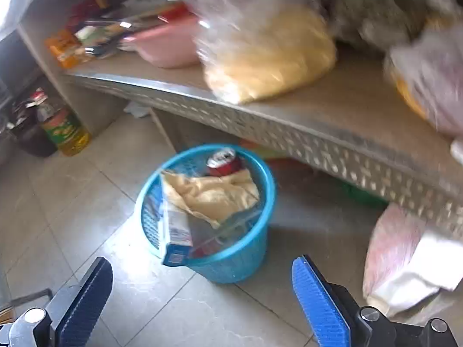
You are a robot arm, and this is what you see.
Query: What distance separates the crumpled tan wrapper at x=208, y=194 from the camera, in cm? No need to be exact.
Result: 43 centimeters
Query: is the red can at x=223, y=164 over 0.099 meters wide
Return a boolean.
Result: false
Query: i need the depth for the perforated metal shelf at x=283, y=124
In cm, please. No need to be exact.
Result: 29 centimeters
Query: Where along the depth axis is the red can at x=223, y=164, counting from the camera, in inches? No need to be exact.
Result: 19 inches
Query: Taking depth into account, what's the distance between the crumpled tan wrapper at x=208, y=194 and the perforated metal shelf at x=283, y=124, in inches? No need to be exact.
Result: 7 inches
